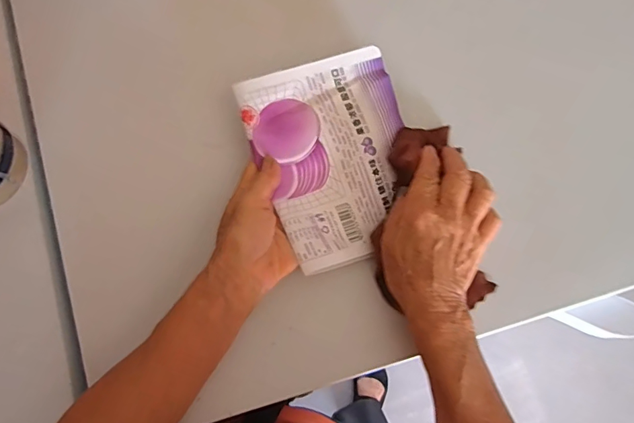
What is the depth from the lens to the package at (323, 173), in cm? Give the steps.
Opposite edges: (306, 63), (365, 258)
Real size across the line of sight ≈ 17.6 cm
Size in pixels = √((365 − 306)² + (258 − 63)²) = 204 px
Focal length ≈ 460 px
Distance from the camera = focal length × real size / size in pixels = 460 × 17.6 / 204 = 39.7 cm
